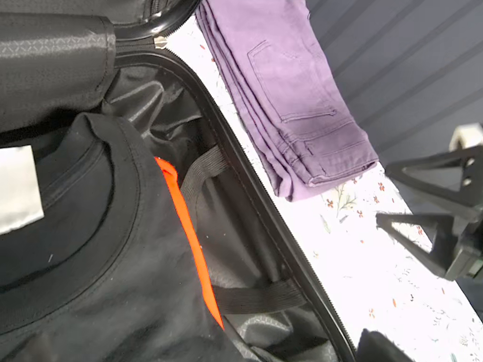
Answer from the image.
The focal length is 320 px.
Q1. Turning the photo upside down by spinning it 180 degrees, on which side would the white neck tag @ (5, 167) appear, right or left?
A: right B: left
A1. A

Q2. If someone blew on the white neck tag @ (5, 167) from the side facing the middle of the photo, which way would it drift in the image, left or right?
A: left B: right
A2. A

